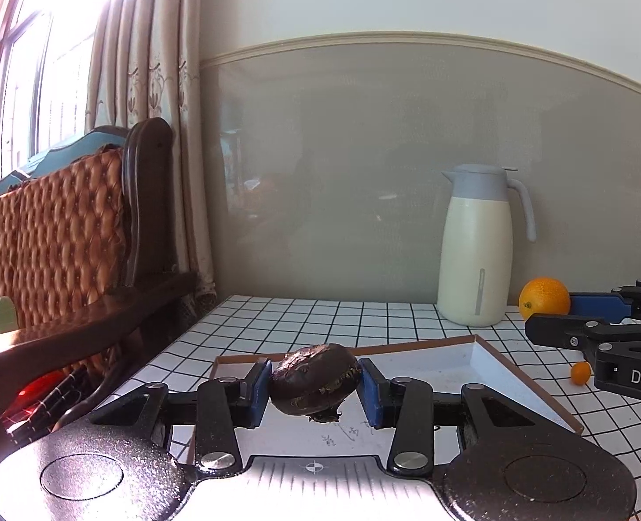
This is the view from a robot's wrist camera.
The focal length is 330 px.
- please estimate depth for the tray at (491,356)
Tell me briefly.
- The range from the camera to the tray at (491,356) is 35 centimetres.
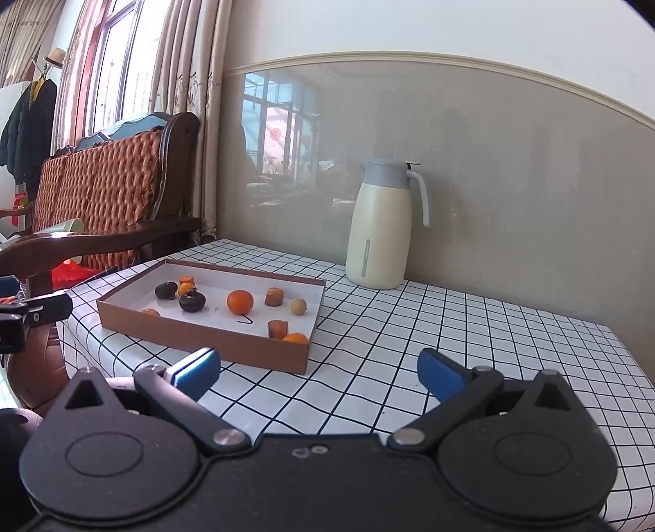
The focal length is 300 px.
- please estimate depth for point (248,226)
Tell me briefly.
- The range from the camera to point (248,226) is 91 centimetres.
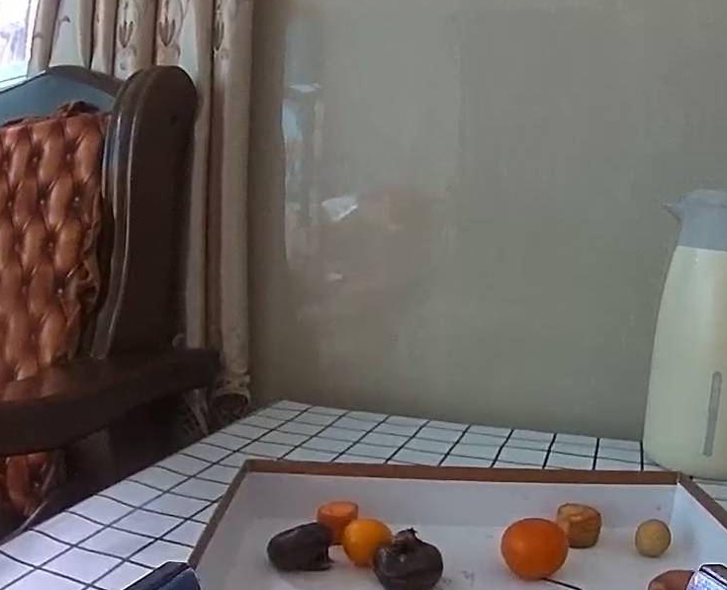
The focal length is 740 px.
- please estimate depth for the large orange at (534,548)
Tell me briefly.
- The range from the camera to the large orange at (534,548) is 43 centimetres.
